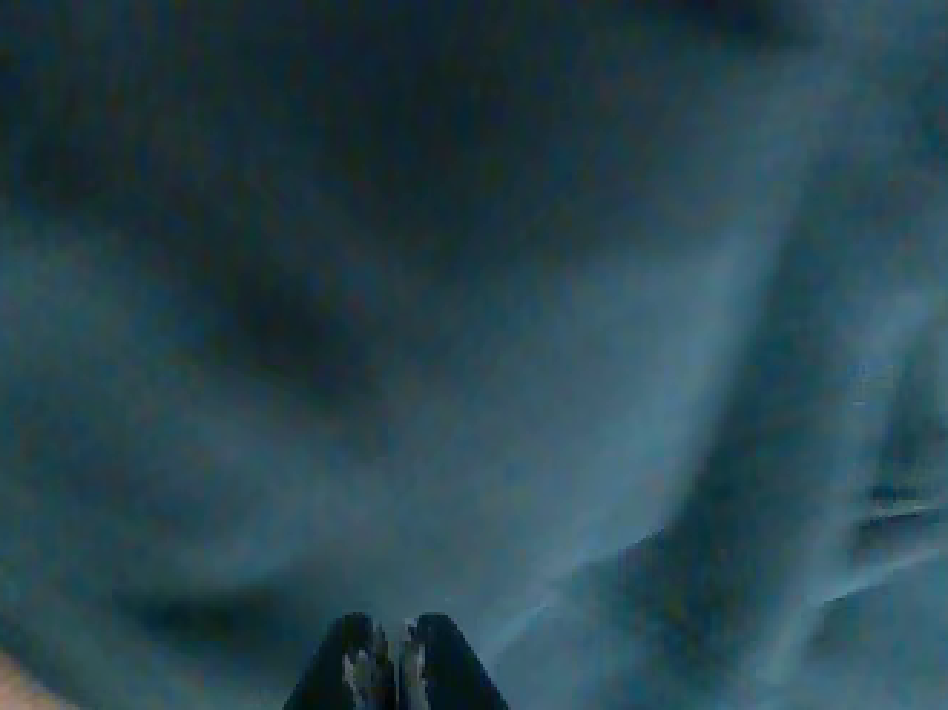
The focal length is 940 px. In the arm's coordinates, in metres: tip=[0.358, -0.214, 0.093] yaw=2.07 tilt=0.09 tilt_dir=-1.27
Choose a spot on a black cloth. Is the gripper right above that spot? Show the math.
Black cloth: pixel (435, 219)
Where the gripper would land: (430, 337)
Offset right in the picture ≈ 0.000 m
Offset up in the picture ≈ 0.021 m
Picture right, in the arm's axes = (cos(yaw), sin(yaw)) = (cos(2.07), sin(2.07)) = (-0.479, 0.878)
Picture up, in the arm's axes = (-sin(yaw), cos(yaw)) = (-0.878, -0.479)
Move = offset right × picture right + offset up × picture up = 0.000 × (-0.479, 0.878) + 0.021 × (-0.878, -0.479) = (-0.018, -0.010) m
New position = tip + move = (0.358, -0.214) + (-0.018, -0.010) = (0.340, -0.224) m
Distance to move = √((-0.018)² + (-0.010)²) = 0.021 m
Lined up (within 0.02 m)? 0.021 ≥ 0.02, so no
